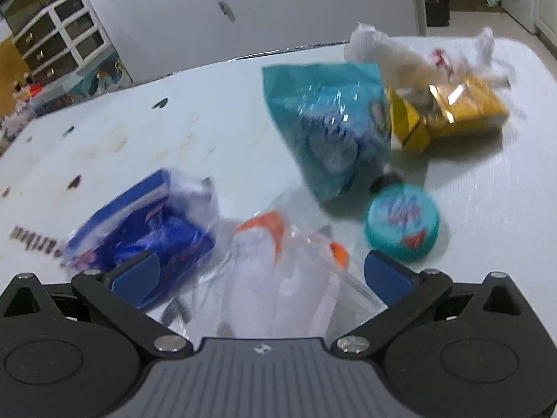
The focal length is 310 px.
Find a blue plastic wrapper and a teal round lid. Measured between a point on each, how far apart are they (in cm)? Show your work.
Blue plastic wrapper: at (330, 112), depth ≈ 18.2 cm
Teal round lid: at (402, 223), depth ≈ 17.0 cm
Offset in the image plane ≈ 7.9 cm
Depth offset = 18.2 - 17.0 = 1.2 cm
Straight-line distance = sqrt(offset in the image plane^2 + depth offset^2) = sqrt(7.9^2 + 1.2^2) = 8.0 cm
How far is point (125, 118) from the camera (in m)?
0.46
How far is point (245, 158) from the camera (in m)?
0.29
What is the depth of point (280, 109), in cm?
18.3
